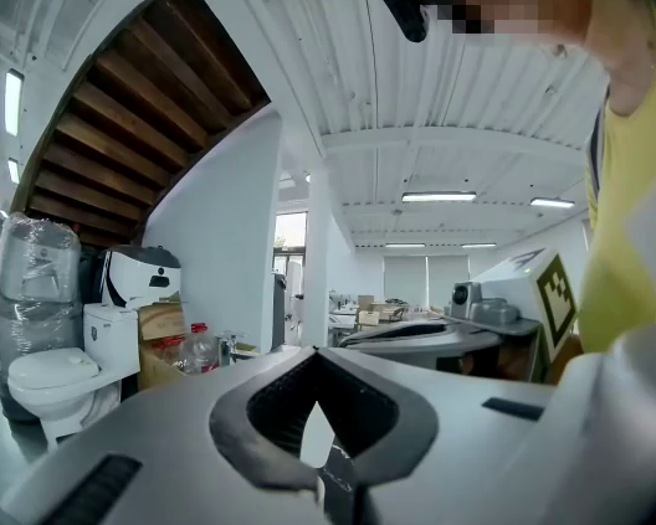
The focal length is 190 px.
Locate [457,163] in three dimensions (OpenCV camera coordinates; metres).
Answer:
(1.904, -1.412, 2.235)

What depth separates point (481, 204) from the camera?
320.5cm

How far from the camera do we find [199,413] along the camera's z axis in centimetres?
5.4

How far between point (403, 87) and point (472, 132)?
1.031m

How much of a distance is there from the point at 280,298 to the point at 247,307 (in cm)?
75.8

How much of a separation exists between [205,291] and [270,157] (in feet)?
4.027

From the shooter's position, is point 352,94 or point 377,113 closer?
point 352,94

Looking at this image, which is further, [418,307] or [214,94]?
[418,307]

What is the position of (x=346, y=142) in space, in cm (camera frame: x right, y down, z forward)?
(21.9, -135.7, 188.2)

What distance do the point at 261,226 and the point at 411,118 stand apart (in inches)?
76.57

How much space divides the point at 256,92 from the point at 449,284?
20.381 ft

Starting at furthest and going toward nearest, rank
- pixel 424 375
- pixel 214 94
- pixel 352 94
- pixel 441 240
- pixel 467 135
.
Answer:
pixel 441 240 → pixel 467 135 → pixel 352 94 → pixel 214 94 → pixel 424 375

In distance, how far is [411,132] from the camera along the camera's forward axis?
1591mm

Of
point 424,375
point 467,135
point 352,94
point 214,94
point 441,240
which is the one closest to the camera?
point 424,375

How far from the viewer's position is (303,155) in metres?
1.983

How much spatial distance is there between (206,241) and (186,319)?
27.43 inches

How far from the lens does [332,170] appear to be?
242.3cm

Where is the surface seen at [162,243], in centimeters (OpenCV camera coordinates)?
(-172.4, -18.0, 153.7)

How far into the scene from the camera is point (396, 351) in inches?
4.36

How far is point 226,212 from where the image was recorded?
1.386 m

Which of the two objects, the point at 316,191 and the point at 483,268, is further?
the point at 483,268

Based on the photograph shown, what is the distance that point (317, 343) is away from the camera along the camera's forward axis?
77.68 inches

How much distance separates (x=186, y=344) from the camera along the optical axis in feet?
3.165
